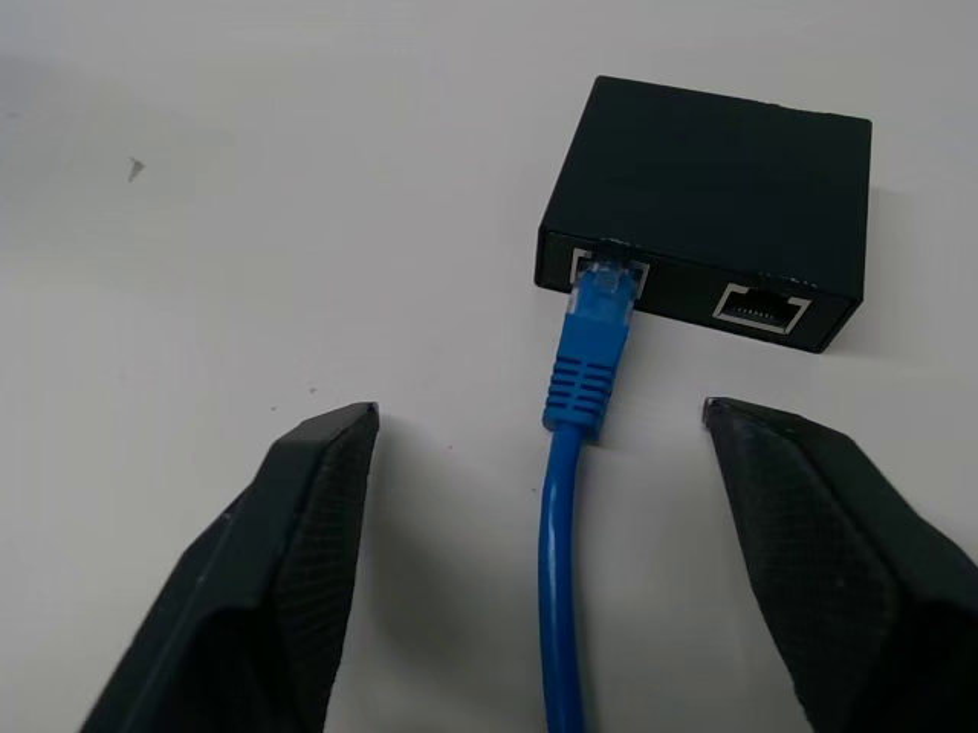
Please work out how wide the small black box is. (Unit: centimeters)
5.5 centimeters
